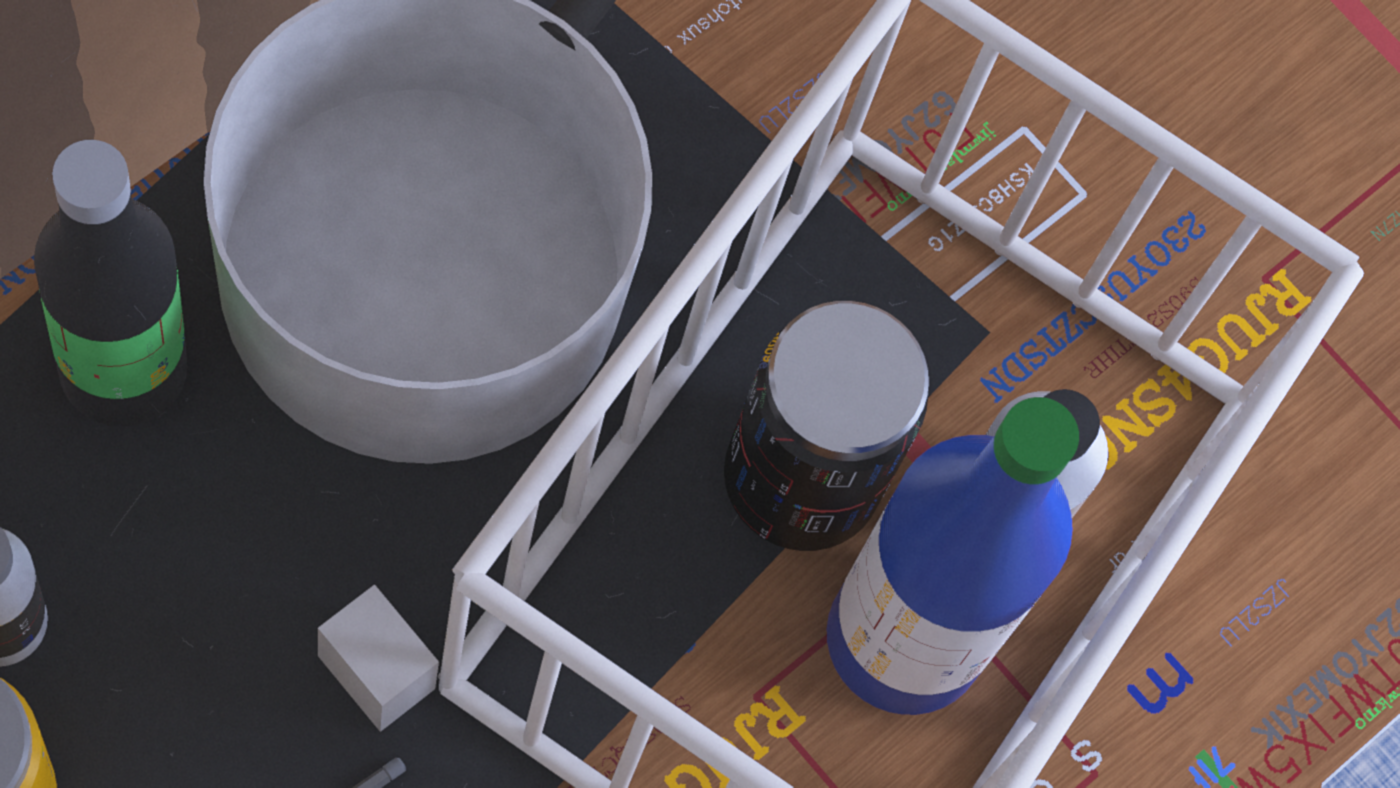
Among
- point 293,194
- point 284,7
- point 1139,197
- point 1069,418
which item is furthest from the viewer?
point 284,7

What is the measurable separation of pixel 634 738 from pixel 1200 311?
0.412 metres

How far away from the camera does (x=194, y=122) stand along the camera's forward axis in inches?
88.28

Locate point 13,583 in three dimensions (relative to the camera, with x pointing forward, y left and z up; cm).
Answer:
(138.8, 29.5, -8.1)

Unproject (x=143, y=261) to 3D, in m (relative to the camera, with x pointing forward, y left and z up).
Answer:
(1.366, 0.235, 0.056)

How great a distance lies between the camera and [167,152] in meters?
2.252

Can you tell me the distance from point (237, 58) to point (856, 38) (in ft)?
2.910

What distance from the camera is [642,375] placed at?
56.37 inches

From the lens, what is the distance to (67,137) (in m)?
2.108

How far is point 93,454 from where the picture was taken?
1504 millimetres

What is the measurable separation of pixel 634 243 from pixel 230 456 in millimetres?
217

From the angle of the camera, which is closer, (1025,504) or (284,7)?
(1025,504)

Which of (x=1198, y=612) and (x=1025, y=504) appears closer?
(x=1025, y=504)

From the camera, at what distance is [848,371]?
4.597 ft

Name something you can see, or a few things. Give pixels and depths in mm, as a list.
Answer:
- pot (426, 218): 1557 mm
- jar (826, 425): 1392 mm

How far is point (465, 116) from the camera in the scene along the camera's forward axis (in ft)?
5.174

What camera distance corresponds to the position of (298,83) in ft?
4.990

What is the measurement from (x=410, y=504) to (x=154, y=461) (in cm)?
12.1
